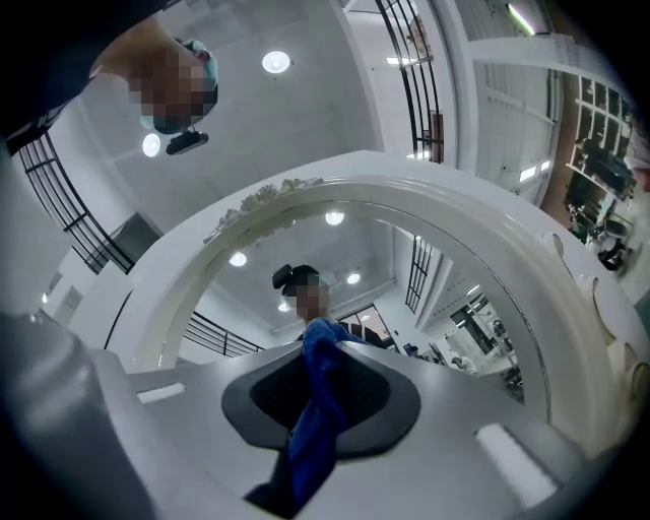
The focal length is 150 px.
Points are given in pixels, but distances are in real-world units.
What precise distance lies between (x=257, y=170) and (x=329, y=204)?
403.6 cm

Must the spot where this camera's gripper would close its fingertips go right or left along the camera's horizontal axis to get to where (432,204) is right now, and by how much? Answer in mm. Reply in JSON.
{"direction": "right", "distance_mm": 133}

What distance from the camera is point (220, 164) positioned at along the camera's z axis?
2843 mm

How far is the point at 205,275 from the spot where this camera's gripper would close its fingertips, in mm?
334

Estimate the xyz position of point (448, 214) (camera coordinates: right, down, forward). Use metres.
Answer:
(0.135, -0.054, 0.138)

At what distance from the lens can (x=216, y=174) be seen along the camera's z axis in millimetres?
2984

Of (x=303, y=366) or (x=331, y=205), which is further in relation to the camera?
(x=331, y=205)

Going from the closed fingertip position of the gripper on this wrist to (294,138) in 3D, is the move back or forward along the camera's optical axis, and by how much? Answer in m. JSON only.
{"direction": "forward", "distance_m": 2.801}

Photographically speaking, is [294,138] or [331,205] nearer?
[331,205]

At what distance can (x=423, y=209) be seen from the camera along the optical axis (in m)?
0.163

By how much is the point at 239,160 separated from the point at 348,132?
8.835 feet

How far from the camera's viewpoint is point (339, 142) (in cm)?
318.0

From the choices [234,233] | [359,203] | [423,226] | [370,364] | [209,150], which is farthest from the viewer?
[209,150]

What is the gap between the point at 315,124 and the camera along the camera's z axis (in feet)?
9.102

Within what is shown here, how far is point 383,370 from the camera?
0.061 m

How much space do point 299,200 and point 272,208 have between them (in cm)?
7.1

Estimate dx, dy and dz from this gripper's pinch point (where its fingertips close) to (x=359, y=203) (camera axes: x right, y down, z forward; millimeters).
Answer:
(62, -152, 131)

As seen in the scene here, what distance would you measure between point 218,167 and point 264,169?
112.3 centimetres

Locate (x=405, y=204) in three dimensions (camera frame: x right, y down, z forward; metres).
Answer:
(0.105, -0.078, 0.180)

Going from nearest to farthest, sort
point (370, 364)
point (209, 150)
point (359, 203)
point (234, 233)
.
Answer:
point (370, 364), point (359, 203), point (234, 233), point (209, 150)

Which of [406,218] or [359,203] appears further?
[359,203]

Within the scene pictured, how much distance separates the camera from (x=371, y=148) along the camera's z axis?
3344mm

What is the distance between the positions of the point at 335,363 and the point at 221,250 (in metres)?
0.362

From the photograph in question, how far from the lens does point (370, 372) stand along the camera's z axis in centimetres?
6.4

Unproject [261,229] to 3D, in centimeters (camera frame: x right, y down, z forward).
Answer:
(-15.7, -8.7, 36.0)

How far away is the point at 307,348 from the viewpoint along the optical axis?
0.291 feet
